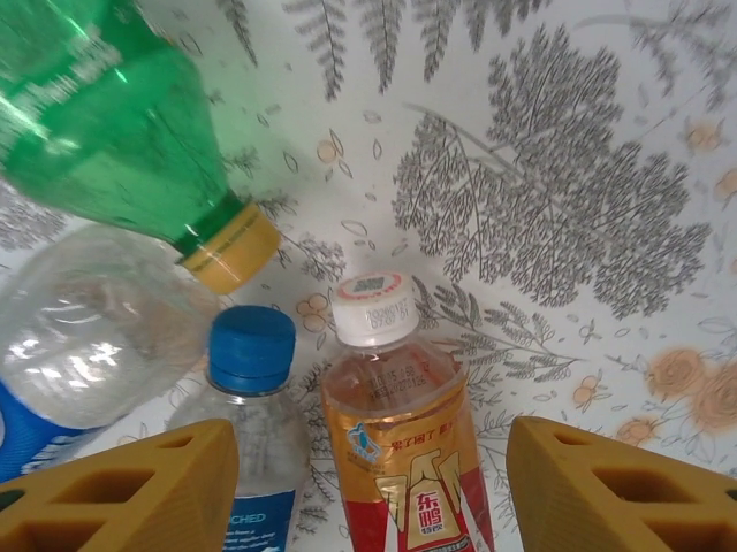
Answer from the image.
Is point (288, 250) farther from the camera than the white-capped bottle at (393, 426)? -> Yes.
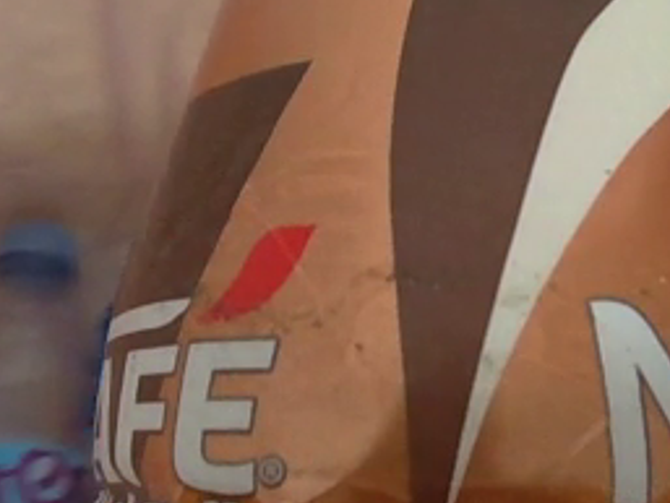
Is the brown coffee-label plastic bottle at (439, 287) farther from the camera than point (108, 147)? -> No.
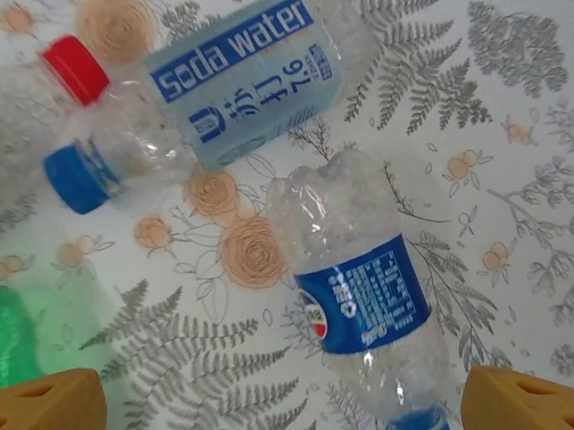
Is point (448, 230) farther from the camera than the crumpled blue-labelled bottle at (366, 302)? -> Yes.
